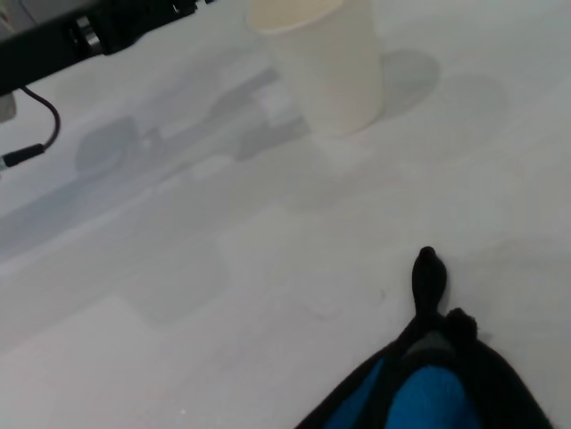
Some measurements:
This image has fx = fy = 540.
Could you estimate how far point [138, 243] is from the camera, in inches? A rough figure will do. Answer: About 14 in from the camera.
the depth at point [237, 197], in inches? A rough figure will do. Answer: Around 14 in.
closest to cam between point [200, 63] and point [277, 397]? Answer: Point [277, 397] is nearer.
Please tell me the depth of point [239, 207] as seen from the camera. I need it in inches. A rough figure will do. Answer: 13 in.
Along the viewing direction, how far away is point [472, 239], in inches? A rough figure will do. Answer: Somewhere near 10 in.
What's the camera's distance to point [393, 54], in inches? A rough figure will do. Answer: Roughly 15 in from the viewpoint.
